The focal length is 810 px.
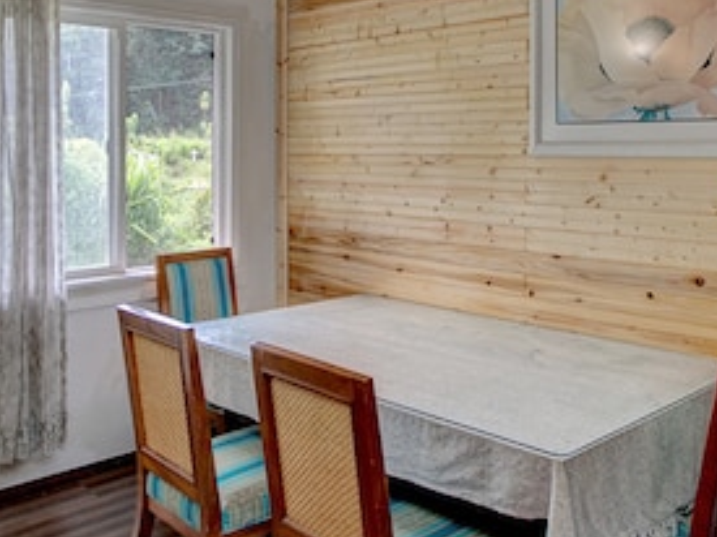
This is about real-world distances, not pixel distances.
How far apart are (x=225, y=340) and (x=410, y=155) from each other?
1.29 meters

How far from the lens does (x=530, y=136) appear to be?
314cm

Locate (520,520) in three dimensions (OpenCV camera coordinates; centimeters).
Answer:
(40, 62, 215)

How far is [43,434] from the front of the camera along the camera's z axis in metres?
3.49

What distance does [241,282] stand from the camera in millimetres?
4293

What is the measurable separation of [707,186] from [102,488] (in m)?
2.75

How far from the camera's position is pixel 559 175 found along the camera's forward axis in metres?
3.10

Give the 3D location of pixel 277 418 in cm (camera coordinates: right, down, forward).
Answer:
(-20, 36, 204)

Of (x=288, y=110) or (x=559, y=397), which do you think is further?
(x=288, y=110)

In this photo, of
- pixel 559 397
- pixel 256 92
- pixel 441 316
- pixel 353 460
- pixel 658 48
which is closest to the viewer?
pixel 353 460

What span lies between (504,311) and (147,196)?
179 cm

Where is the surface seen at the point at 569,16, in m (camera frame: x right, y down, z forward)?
(0.79, -0.94, 2.94)

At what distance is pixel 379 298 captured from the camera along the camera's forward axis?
381cm

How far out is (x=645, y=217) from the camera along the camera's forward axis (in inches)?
112

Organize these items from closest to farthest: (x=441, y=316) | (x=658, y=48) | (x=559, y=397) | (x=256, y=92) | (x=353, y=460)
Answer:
(x=353, y=460) → (x=559, y=397) → (x=658, y=48) → (x=441, y=316) → (x=256, y=92)

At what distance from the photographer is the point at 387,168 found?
3.78 m

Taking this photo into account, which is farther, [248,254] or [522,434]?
[248,254]

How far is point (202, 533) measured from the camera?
7.82 feet

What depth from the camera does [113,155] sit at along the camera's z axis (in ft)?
12.2

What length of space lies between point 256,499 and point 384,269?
1.59m

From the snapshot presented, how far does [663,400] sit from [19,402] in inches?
98.4

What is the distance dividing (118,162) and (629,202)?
227cm

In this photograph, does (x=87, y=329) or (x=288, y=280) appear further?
(x=288, y=280)
